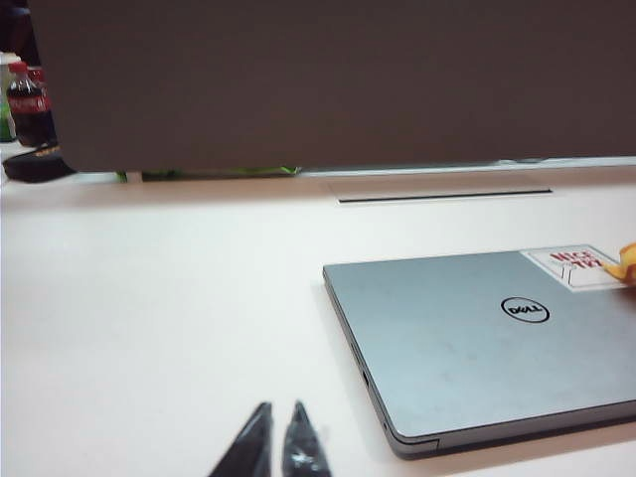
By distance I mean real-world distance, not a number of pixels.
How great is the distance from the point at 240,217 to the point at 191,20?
0.295 meters

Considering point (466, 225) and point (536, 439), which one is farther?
point (466, 225)

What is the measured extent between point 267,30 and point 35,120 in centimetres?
52.2

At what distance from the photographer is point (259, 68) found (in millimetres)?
701

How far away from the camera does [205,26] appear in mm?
661

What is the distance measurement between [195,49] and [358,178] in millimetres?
335

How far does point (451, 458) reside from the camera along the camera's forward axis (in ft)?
0.939

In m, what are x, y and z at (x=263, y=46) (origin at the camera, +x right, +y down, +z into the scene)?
(-0.095, -0.294, 0.687)

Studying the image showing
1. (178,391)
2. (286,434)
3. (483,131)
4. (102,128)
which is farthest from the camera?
(483,131)

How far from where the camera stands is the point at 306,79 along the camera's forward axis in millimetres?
722

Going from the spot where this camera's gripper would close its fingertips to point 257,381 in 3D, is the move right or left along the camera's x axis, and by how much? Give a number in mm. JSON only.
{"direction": "left", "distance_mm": 43}

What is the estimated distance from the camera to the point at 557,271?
473mm

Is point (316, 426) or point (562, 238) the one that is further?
point (562, 238)

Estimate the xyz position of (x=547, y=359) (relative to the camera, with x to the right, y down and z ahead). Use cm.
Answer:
(16.8, 9.1, 34.6)

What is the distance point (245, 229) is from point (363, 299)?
0.242 meters

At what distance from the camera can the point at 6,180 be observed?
2.445ft

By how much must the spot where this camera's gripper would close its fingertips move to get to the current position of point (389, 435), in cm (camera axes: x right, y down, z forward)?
(4.9, 8.8, 19.6)

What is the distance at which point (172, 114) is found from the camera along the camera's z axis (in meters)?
0.711

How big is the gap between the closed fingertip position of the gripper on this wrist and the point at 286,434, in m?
0.224

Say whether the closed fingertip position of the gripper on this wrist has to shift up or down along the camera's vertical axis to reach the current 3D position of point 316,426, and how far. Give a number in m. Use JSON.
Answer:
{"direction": "down", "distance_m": 0.089}

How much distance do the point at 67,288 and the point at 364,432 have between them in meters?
0.331

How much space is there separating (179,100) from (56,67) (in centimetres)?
17.2

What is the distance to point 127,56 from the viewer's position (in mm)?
661

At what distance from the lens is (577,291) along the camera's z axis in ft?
1.436

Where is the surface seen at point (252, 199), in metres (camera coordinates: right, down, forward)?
(-0.114, -0.063, 0.698)

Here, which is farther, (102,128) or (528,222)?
(102,128)

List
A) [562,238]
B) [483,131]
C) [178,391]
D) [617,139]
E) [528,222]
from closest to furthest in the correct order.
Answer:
[178,391] < [562,238] < [528,222] < [483,131] < [617,139]
